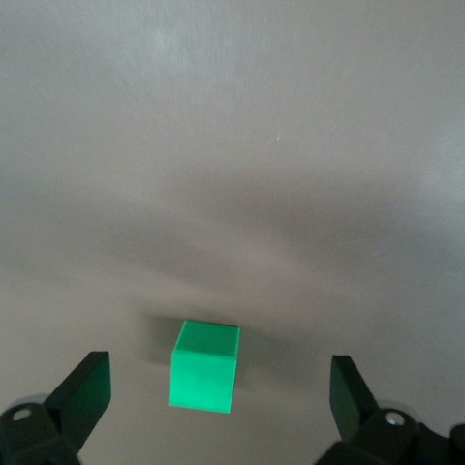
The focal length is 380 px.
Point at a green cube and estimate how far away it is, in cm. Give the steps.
Pixel: (205, 351)
Endpoints: (198, 409), (209, 323)
Apparent size = sqrt((209 - 198)^2 + (409 - 323)^2) = 87 px
Actual size: about 4.4 cm
Depth = focal length * actual size / apparent size = 380 * 4.4 / 87 = 19.2 cm
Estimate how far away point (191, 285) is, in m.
0.20
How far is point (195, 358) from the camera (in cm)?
18.1
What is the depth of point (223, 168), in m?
0.18
